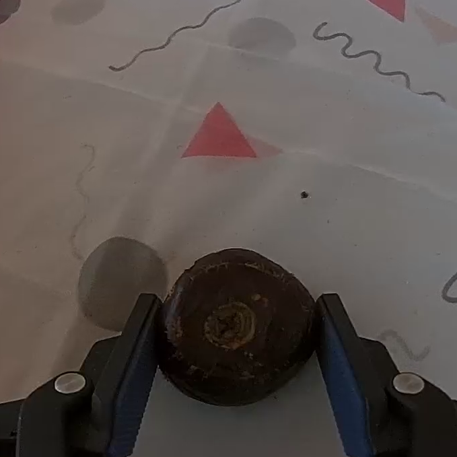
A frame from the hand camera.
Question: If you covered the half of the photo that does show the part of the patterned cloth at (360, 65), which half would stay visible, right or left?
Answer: left

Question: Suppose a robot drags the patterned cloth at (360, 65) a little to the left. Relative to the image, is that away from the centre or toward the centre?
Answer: toward the centre

